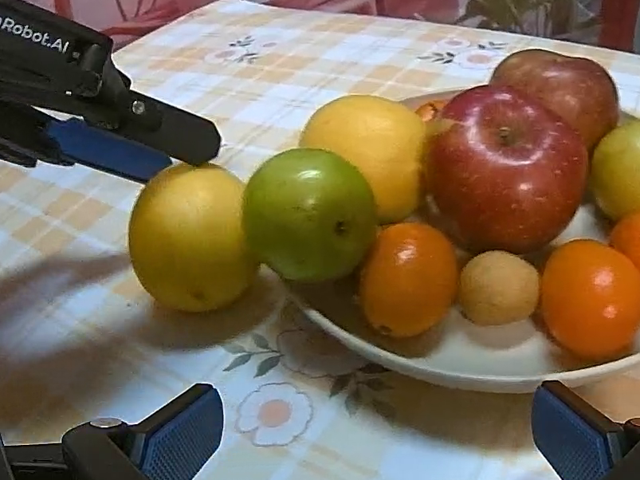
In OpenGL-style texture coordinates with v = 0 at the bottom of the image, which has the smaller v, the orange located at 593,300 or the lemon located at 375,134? The orange.
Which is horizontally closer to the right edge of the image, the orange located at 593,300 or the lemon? The orange.
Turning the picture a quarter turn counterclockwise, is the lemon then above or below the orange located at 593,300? Below.
